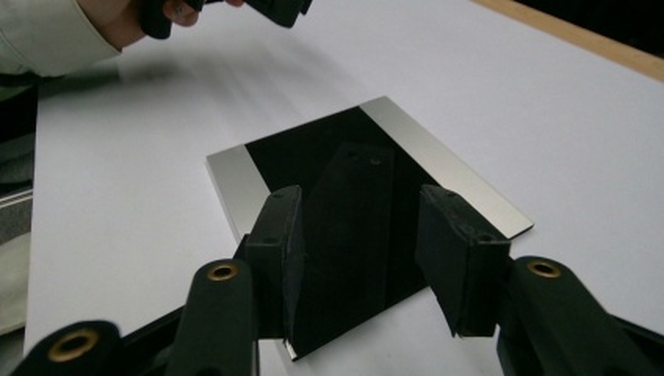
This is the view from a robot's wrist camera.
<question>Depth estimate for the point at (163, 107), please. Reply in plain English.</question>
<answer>Relative to the camera, the point at (163, 107) sits at a depth of 29.9 cm.</answer>
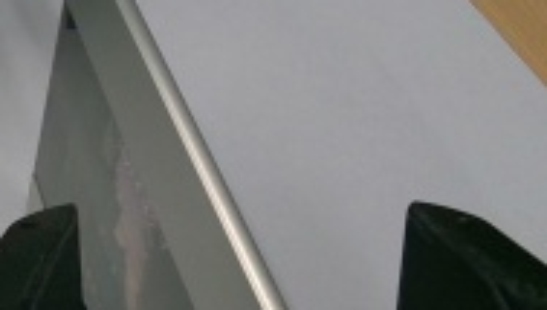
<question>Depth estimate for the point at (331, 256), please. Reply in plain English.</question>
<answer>Relative to the camera, the point at (331, 256) sits at a depth of 32.3 cm.</answer>
